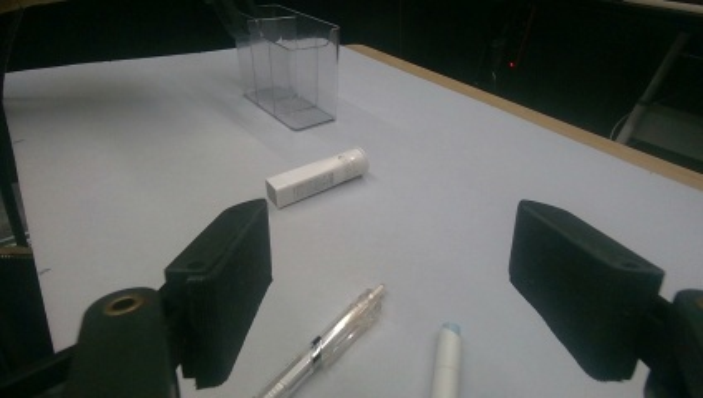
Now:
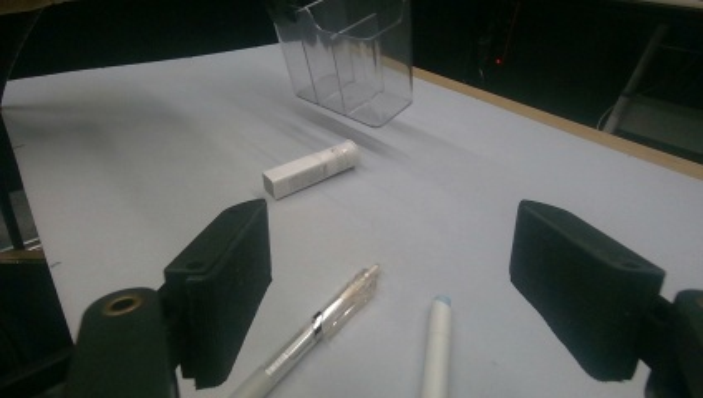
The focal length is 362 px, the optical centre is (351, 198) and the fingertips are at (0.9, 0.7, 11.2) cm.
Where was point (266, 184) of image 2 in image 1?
[269, 192]
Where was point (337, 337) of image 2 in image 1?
[337, 364]
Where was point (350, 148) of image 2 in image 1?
[358, 155]
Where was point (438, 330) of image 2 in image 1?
[447, 364]
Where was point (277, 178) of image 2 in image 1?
[281, 185]
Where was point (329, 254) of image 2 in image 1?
[332, 270]
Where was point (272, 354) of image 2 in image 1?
[267, 383]
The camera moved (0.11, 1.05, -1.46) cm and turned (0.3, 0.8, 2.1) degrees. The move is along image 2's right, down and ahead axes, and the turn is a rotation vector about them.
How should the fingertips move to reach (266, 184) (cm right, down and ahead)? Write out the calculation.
In image 1: (269, 192)
Lens distortion: small
Without the rotation = (269, 192) rotated by (-0.3, -0.8, -2.1) degrees = (264, 197)
Disparity in y = 197 - 184 = 13 px
Pixels from centre = 197 - 198 = -1 px
Depth = (focal length * move down - pixels from centre * move ahead) / disparity = (362 * 1.05 - (-1) * (-1.46)) / 13 = (380.1 - 1.46) / 13 = 378.64 / 13 = 29.1 cm
Right of the camera = (x - centre x) * depth / focal length = (266 - 351) * 29.1 / 362 = -6.8 cm
Down from the camera = (y - centre y) * depth / focal length = (184 - 198) * 29.1 / 362 = -1.1 cm
Offset = (right, down, depth) - fingertips = (-6.8, -1.1, 29.1) - (0.9, 0.7, 11.2) = (-7.7, -1.8, 17.9) cm
Between the fingers? no
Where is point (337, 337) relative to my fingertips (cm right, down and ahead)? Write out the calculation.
In image 1: (337, 364)
Lens distortion: small
Without the rotation = (337, 364) rotated by (-0.3, -0.8, -2.1) degrees = (338, 367)
Disparity in y = 367 - 337 = 30 px
Pixels from centre = 367 - 198 = 169 px
Depth = (focal length * move down - pixels from centre * move ahead) / disparity = (362 * 1.05 - 169 * (-1.46)) / 30 = (380.1 - (-246.74)) / 30 = 626.84 / 30 = 20.9 cm
Right of the camera = (x - centre x) * depth / focal length = (337 - 351) * 20.9 / 362 = -0.8 cm
Down from the camera = (y - centre y) * depth / focal length = (337 - 198) * 20.9 / 362 = 8.0 cm
Offset = (right, down, depth) - fingertips = (-0.8, 8.0, 20.9) - (0.9, 0.7, 11.2) = (-1.7, 7.3, 9.7) cm
Between the fingers? no
